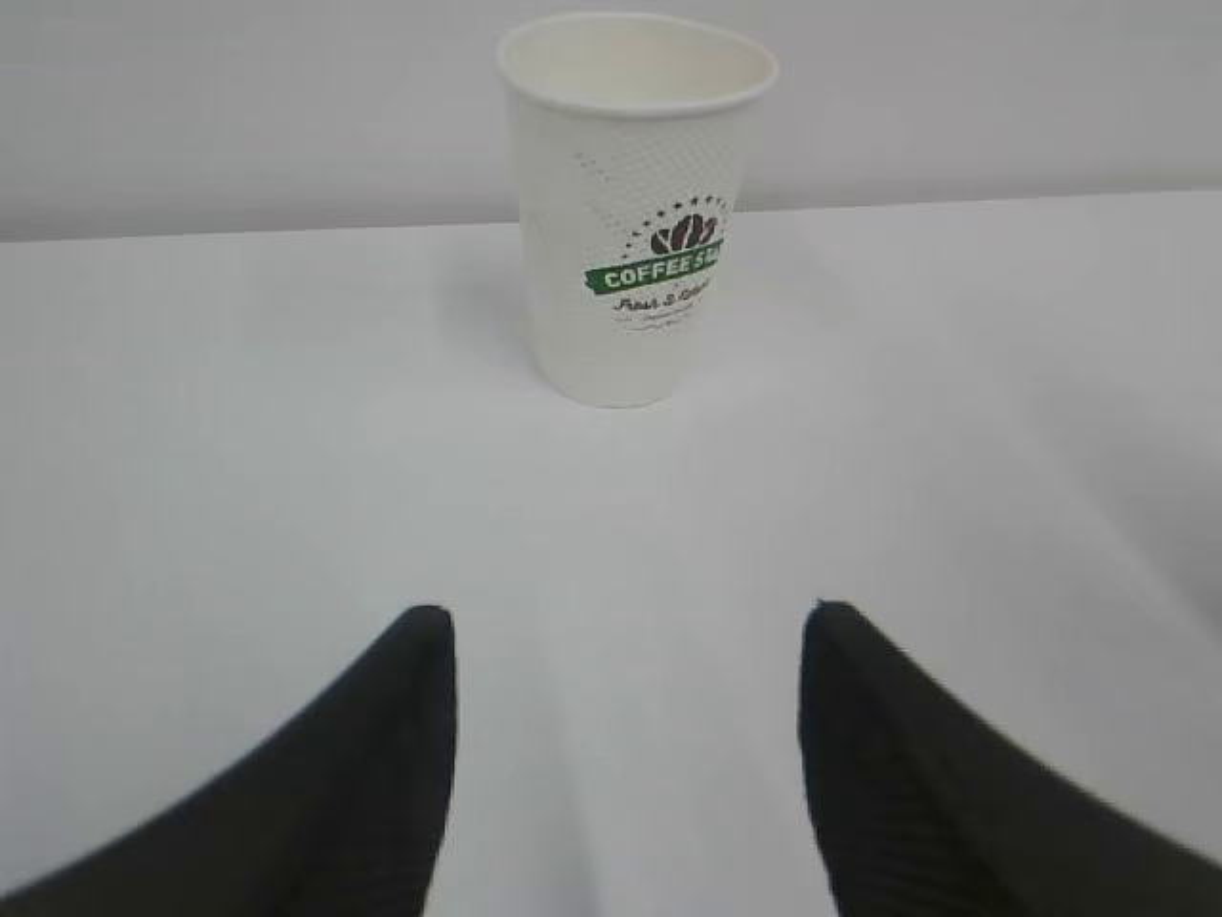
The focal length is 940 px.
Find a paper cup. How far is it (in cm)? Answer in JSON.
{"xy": [642, 211], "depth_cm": 28.6}
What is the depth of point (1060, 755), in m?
0.243
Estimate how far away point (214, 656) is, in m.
0.249
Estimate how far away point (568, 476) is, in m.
0.314
